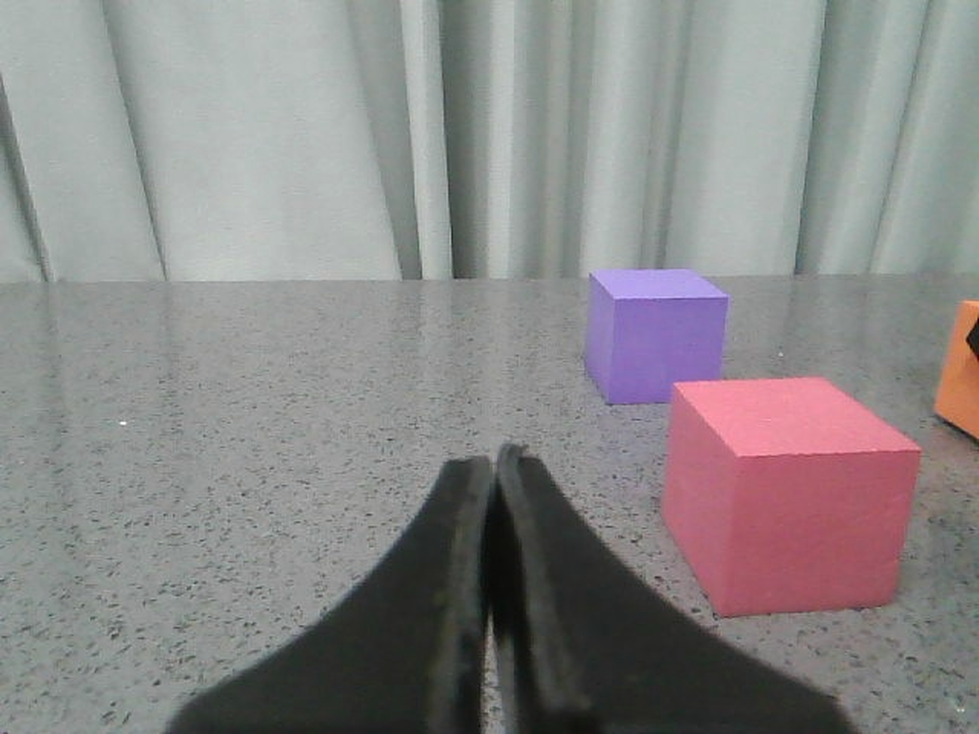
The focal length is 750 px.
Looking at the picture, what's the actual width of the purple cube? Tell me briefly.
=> That'd be about 7.9 centimeters.
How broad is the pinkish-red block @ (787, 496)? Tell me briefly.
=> 8.6 centimeters, roughly.
